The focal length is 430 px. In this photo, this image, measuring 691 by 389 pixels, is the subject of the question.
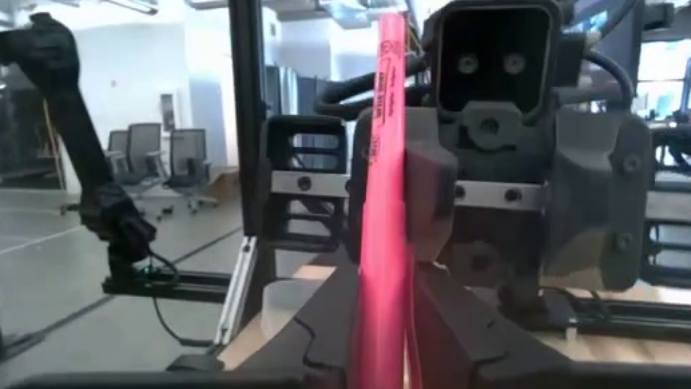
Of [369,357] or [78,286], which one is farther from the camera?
[78,286]

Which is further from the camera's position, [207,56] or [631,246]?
[207,56]

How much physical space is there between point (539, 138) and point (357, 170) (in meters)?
0.07

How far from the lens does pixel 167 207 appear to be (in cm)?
459.5

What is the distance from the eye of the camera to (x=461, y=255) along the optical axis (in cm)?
17.4

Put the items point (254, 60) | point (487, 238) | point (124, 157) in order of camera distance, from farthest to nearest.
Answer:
1. point (124, 157)
2. point (254, 60)
3. point (487, 238)

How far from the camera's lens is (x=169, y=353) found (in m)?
2.00

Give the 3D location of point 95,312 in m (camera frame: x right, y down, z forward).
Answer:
(-1.430, 0.674, 2.437)

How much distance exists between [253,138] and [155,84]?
487.6cm

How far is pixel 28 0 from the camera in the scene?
445.9 cm

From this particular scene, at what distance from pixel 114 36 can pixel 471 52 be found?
5.52 metres

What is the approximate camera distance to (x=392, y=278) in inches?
3.81

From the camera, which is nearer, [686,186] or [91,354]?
[686,186]

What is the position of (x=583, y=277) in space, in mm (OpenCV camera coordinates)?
(80, 28, 144)

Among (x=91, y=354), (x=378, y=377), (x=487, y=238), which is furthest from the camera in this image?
(x=91, y=354)

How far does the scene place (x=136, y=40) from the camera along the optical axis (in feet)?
15.70

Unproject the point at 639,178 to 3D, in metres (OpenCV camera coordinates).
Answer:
(0.094, -0.005, 0.139)

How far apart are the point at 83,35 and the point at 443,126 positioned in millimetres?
5653

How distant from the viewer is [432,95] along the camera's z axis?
18.6 centimetres

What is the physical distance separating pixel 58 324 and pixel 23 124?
364.8cm

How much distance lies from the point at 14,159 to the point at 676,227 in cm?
614.1

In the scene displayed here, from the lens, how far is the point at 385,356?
0.289 ft

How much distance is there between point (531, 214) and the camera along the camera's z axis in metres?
0.16
